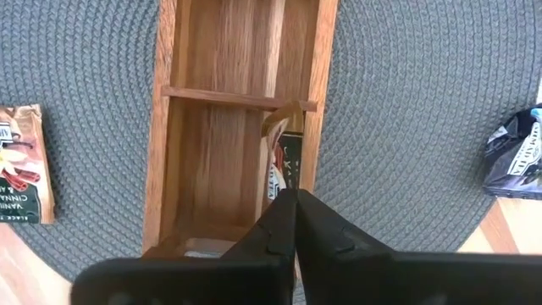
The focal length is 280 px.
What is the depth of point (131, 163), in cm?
17.5
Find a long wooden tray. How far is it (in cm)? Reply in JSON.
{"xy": [243, 49], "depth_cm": 16.1}
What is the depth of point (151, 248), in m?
0.13
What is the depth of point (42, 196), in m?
0.17
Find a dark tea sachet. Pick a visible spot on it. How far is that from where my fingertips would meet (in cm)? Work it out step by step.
Where the fingertips would meet: pixel (295, 201), depth ≈ 10.9 cm
Dark tea sachet: pixel (512, 180), depth ≈ 16.2 cm
Forward = object depth - fingertip depth = 16.2 - 10.9 = 5.3 cm
Right of the fingertips ≈ 13.5 cm
Down from the fingertips ≈ -0.3 cm
Distance = √(forward² + right² + down²) = √(5.3² + 13.5² + (-0.3)²) = 14.5 cm
